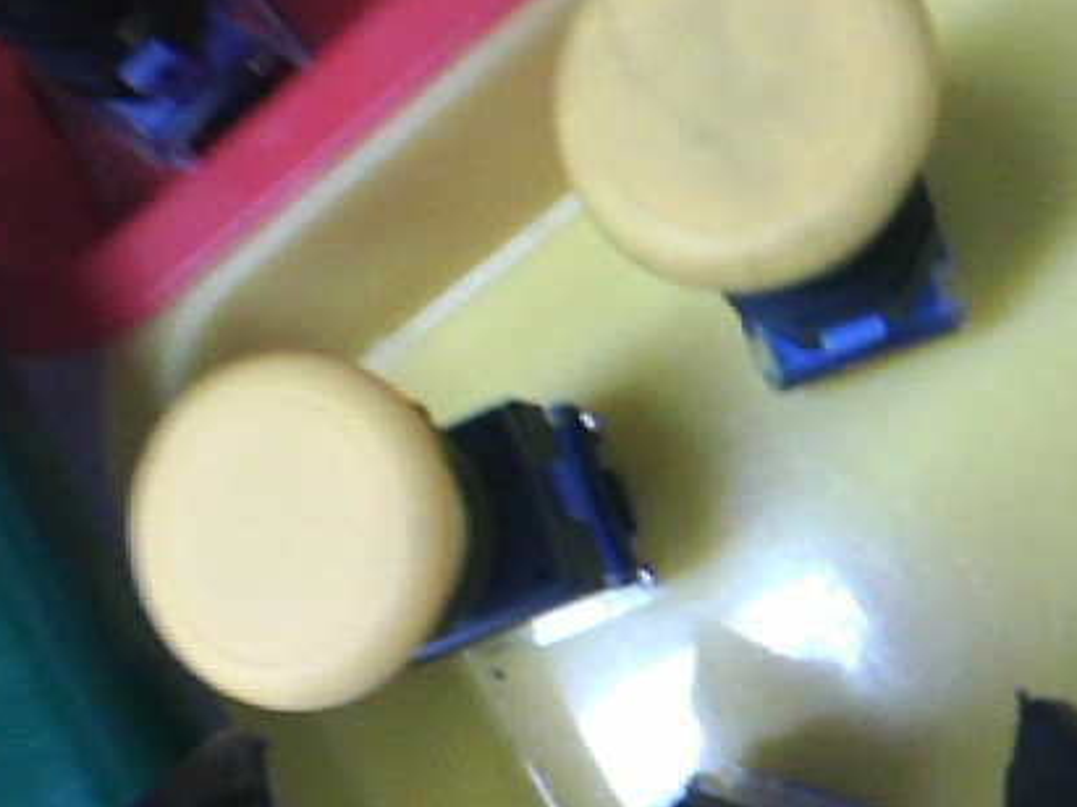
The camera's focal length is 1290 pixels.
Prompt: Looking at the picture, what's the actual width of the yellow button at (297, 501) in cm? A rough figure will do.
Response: 4 centimetres

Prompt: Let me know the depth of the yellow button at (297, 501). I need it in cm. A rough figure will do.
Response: 14 centimetres

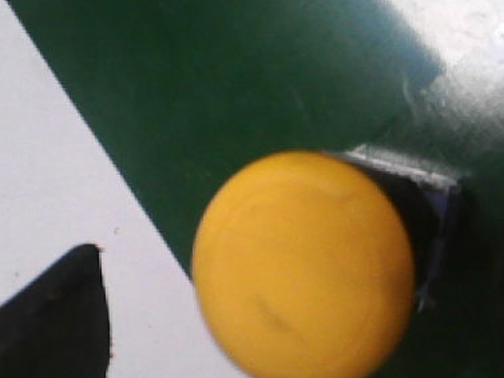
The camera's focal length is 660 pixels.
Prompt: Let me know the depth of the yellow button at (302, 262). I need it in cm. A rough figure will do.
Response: 10 centimetres

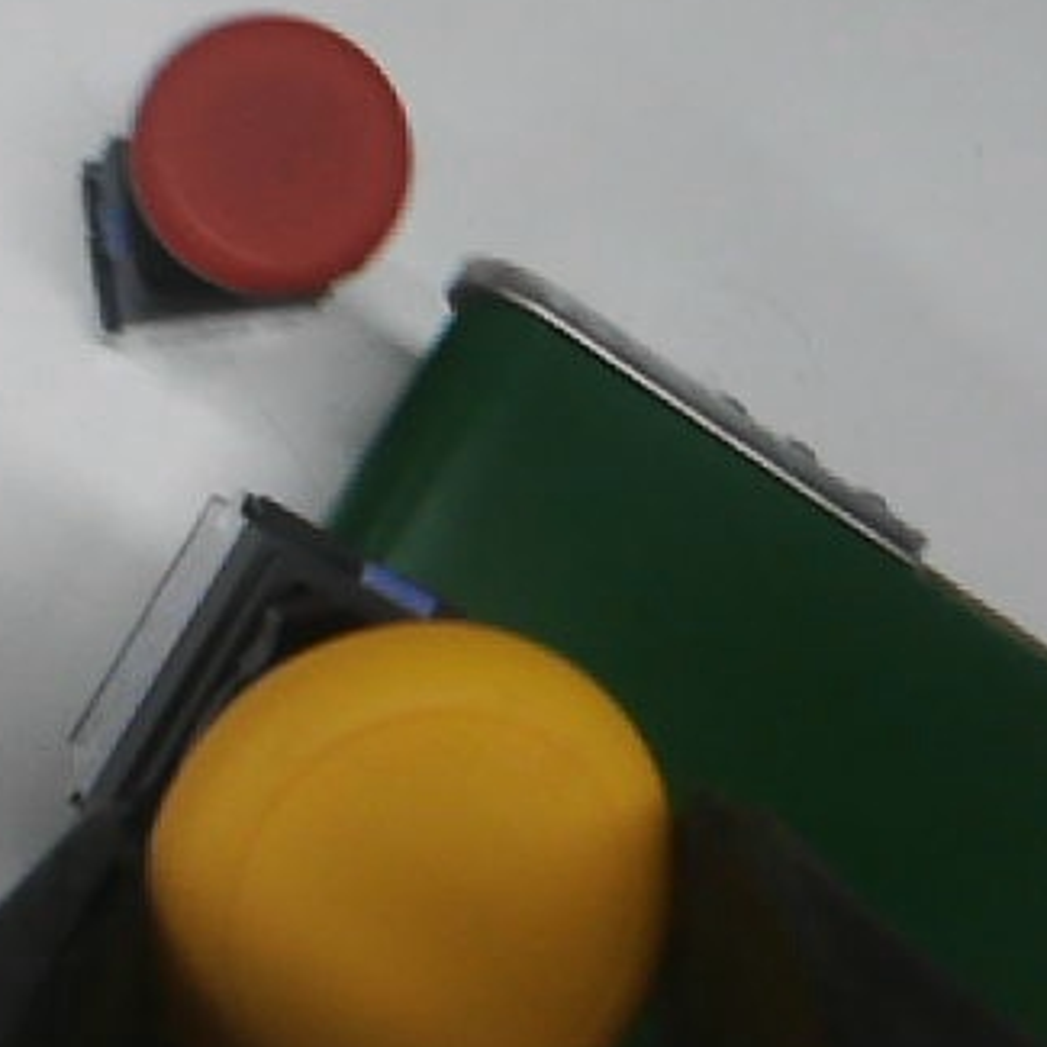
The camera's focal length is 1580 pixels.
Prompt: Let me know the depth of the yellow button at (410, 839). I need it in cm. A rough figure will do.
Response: 12 centimetres

